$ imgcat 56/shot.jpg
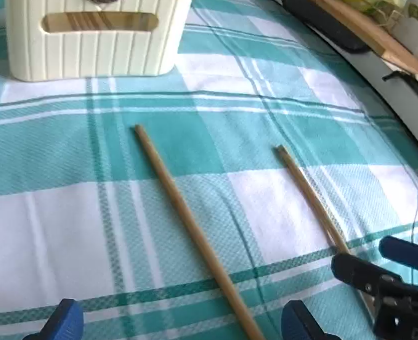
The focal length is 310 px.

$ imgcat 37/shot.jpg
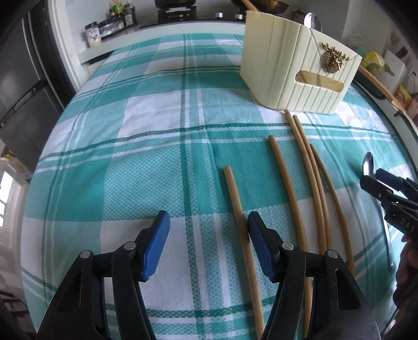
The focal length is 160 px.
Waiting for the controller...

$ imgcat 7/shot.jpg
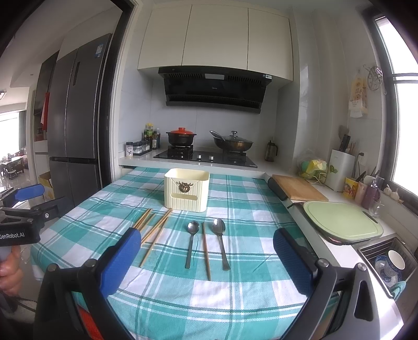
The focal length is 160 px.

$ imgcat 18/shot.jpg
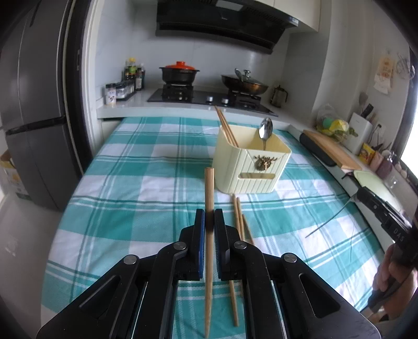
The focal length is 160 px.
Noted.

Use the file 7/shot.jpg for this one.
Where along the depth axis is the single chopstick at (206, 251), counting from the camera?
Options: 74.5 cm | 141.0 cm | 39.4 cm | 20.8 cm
39.4 cm
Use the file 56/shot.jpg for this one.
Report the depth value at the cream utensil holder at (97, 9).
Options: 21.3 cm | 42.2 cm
21.3 cm
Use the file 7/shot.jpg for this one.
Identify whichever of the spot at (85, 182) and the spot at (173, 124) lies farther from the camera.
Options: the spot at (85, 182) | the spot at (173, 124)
the spot at (173, 124)
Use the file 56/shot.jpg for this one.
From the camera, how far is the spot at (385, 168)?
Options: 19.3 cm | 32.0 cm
32.0 cm
